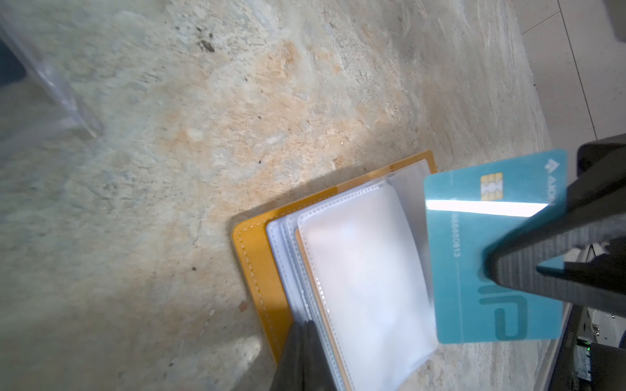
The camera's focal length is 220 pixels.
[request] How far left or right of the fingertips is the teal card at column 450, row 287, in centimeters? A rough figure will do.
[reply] Should be 7 centimeters to the right.
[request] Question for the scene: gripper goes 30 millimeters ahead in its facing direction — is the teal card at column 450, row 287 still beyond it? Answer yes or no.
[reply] no
